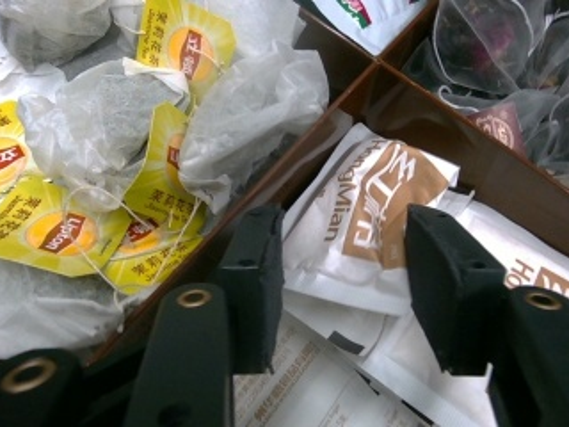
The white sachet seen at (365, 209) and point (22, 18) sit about 11 cm from each other.
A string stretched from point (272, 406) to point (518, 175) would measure 10 cm.
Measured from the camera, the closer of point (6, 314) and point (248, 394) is point (6, 314).
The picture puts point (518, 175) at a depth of 11 cm.
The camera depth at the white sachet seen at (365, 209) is 10 cm.
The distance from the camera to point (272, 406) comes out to 11 cm.
